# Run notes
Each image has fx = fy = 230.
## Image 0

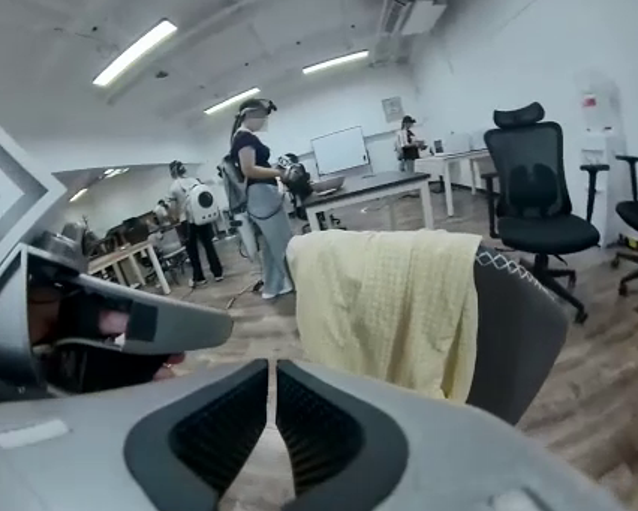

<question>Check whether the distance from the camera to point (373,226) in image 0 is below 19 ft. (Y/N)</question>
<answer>Y</answer>
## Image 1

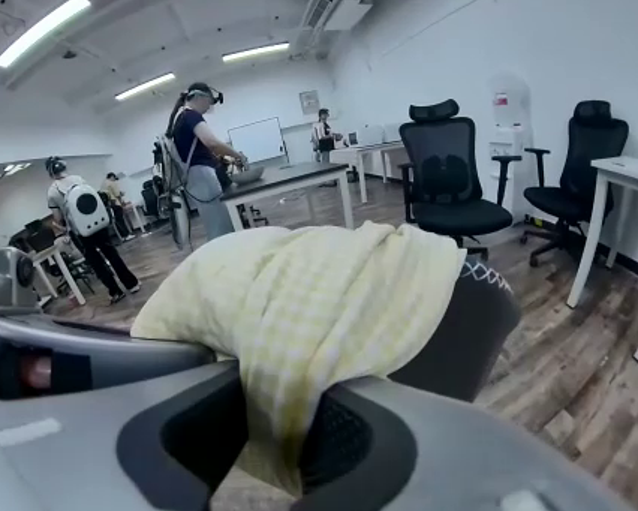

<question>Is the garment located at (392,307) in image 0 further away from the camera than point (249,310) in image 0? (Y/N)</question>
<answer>N</answer>
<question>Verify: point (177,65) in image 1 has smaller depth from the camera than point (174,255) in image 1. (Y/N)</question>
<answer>N</answer>
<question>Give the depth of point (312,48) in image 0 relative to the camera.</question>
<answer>around 11.3 ft</answer>
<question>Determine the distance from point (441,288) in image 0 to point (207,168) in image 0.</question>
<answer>around 20.3 ft</answer>
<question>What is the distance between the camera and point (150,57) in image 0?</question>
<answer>around 6.6 ft</answer>
